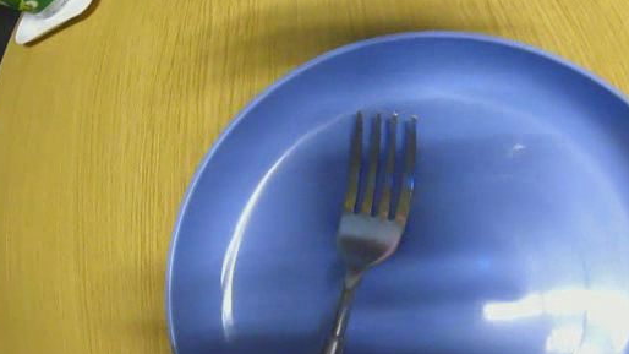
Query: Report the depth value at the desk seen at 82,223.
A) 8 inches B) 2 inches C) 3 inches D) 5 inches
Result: A
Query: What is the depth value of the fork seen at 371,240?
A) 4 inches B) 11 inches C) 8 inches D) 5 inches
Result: D
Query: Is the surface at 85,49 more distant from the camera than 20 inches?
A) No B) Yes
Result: A
